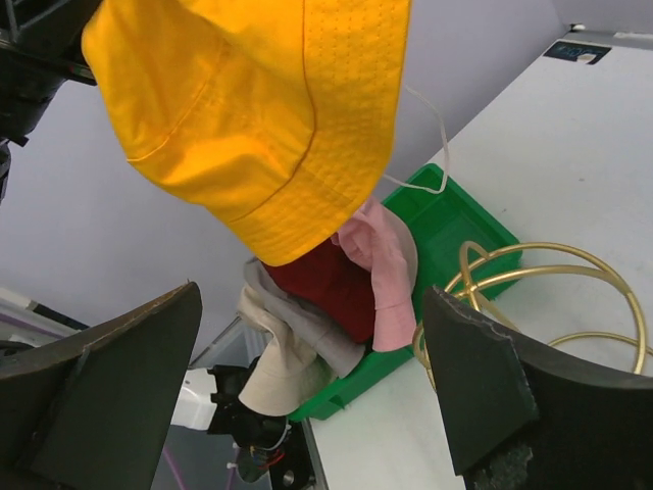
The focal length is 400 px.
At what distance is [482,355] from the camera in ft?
0.306

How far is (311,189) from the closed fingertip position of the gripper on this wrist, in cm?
12.5

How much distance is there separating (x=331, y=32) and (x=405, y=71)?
1.836 ft

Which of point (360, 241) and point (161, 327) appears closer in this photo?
point (161, 327)

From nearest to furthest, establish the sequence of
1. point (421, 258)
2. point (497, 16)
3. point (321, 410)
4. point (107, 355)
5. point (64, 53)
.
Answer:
point (107, 355), point (64, 53), point (321, 410), point (421, 258), point (497, 16)

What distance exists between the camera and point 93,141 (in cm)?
61.3

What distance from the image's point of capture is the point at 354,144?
0.755 feet

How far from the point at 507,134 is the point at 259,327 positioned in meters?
0.491

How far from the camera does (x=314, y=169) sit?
25.1 centimetres

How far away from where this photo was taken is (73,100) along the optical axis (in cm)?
57.6

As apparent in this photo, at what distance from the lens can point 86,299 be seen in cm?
75.0

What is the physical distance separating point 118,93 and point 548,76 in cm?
67.5

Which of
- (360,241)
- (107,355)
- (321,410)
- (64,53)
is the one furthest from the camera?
(321,410)

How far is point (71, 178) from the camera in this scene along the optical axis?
2.070 ft

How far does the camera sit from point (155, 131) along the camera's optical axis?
25.1cm

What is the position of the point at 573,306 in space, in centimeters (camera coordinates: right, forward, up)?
(26.9, 43.1, -6.1)

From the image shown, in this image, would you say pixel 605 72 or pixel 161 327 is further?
pixel 605 72

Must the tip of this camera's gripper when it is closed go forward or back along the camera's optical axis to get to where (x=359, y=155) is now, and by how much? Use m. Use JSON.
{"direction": "forward", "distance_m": 0.086}

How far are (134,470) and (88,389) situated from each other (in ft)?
0.109

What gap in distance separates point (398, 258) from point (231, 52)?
0.289 m

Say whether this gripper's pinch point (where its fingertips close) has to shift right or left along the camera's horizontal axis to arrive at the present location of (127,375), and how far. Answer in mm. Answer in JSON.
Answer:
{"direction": "left", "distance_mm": 42}

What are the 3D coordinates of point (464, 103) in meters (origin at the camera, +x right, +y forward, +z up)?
(0.259, 0.746, 0.277)

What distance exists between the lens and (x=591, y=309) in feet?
1.370

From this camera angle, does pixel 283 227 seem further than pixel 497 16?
No

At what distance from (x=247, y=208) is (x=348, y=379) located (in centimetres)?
30.8

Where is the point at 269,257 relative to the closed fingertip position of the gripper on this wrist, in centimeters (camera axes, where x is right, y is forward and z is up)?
(-3.7, 15.7, 1.1)

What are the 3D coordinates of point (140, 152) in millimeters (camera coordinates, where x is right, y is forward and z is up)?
(-119, 254, 63)
